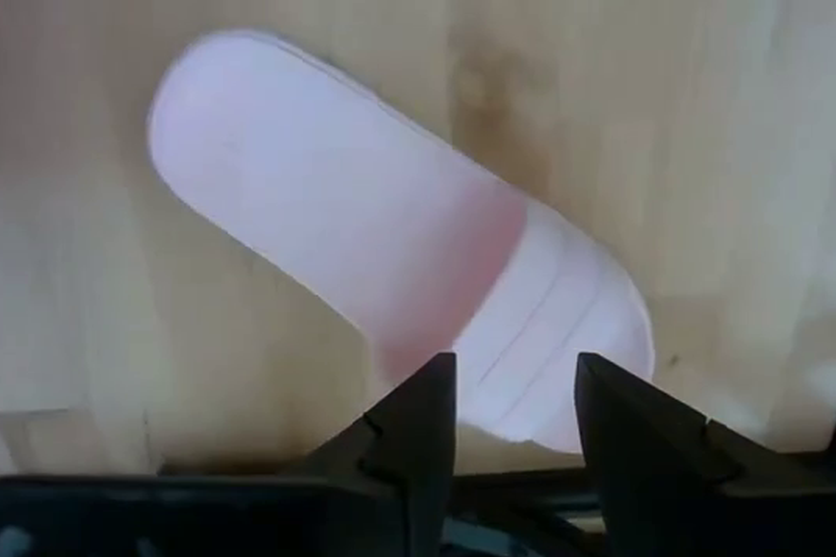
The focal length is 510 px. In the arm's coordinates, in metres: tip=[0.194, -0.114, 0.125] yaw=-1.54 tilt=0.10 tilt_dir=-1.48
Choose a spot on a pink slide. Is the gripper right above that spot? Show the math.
Pink slide: at (454, 267)
Where the gripper would land: (458, 253)
Error right in the image ≈ -0.001 m
Error up in the image ≈ -0.006 m
Image right, in the arm's axes = (cos(yaw), sin(yaw)) = (cos(-1.54), sin(-1.54)) = (0.031, -1.000)
Image up, in the arm's axes = (-sin(yaw), cos(yaw)) = (1.000, 0.031)
Move = error right × image right + error up × image up = -0.001 × (0.031, -1.000) + (-0.006) × (1.000, 0.031) = (-0.006, 0.001) m
New position = tip + move = (0.194, -0.114) + (-0.006, 0.001) = (0.188, -0.113) m
Distance to move = √((-0.006)² + 0.001²) = 0.006 m
Lined up (within 0.02 m)? 0.006 < 0.02, so yes
